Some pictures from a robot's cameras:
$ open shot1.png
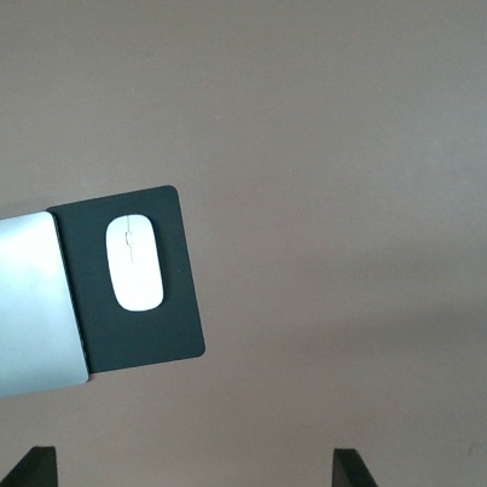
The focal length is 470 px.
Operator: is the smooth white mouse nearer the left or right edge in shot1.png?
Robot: left
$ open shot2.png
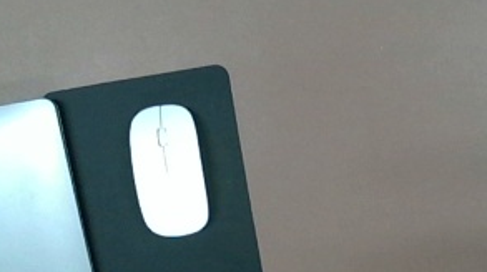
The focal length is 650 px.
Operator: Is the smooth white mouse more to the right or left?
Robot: left
